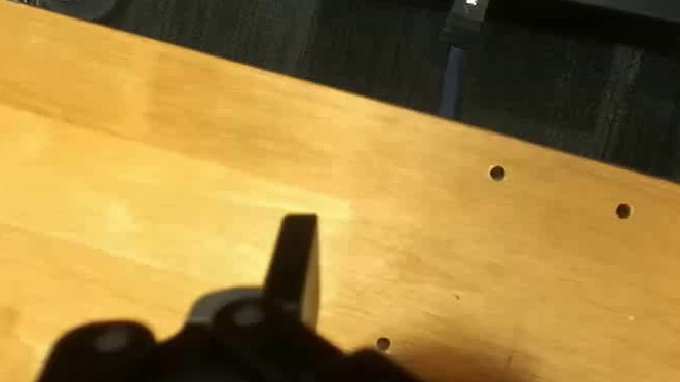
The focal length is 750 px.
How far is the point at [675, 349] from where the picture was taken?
It's about 46.2cm away.
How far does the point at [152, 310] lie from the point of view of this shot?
52.1cm.
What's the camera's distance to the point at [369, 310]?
49.5cm, roughly.
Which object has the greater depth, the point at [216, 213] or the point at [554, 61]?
The point at [554, 61] is further away.
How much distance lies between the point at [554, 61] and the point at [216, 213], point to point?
It's about 87.5cm.
